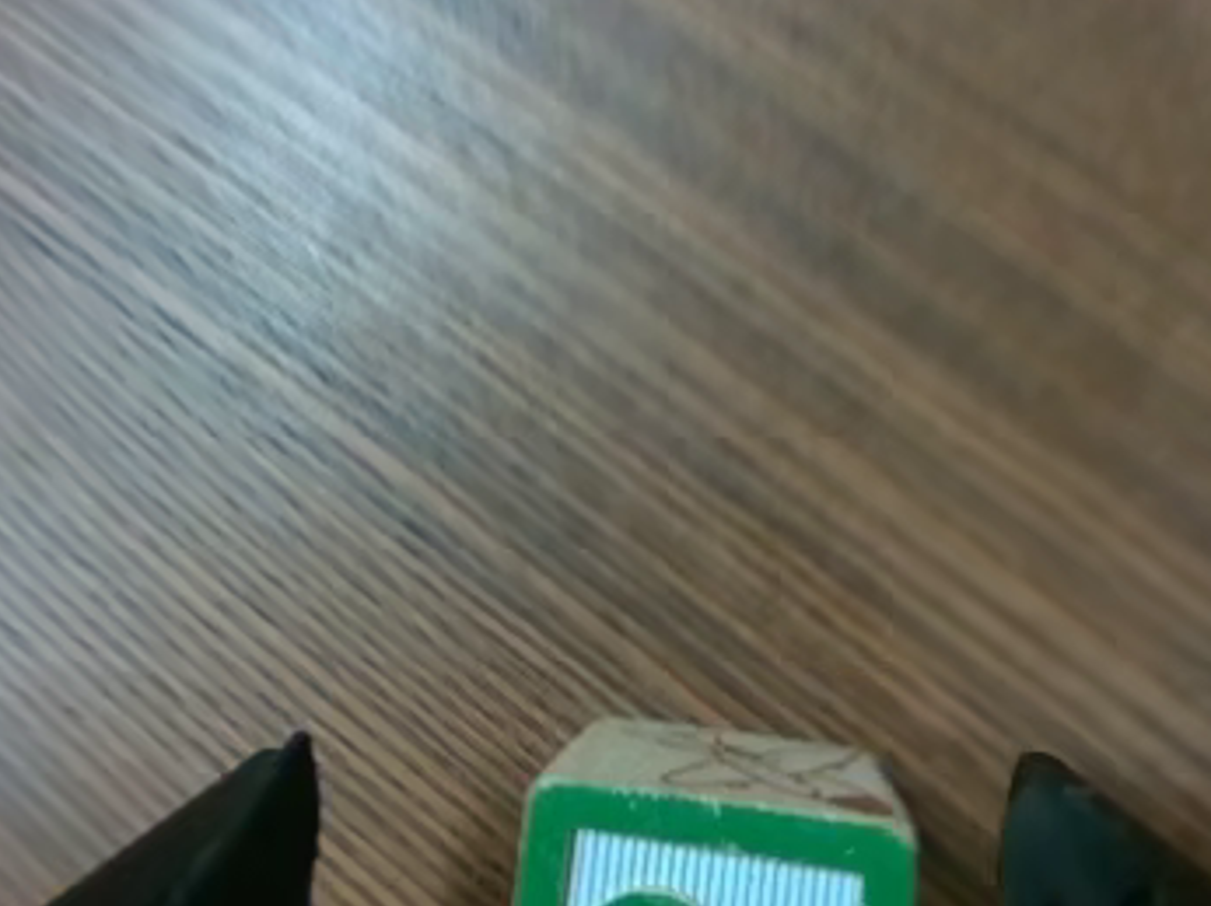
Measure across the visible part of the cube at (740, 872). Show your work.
True size ~ 3.0 cm
Edge pixels: (519, 872), (915, 872)
Apparent size = 915 - 519 = 396 px
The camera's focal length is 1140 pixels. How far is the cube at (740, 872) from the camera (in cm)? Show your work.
Depth = focal length * true size / apparent size = 1140 * 3.0 / 396 = 8.6 cm
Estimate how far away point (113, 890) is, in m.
0.07
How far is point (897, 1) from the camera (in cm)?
12.6
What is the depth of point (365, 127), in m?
0.13
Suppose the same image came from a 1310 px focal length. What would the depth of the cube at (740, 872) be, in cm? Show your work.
Depth = focal length * true size / apparent size = 1310 * 3.0 / 396 = 9.9 cm
